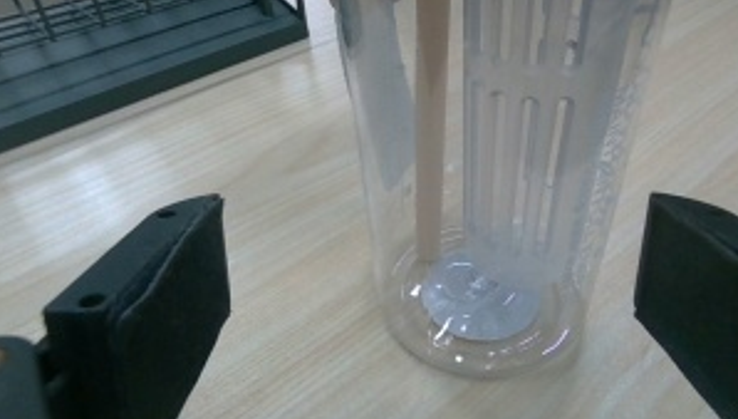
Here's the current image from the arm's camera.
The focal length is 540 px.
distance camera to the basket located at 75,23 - 35.0 cm.
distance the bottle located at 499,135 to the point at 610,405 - 8.9 cm.
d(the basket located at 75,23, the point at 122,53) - 4.4 cm.
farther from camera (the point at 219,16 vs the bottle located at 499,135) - The point at 219,16.
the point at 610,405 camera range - 15.4 cm.
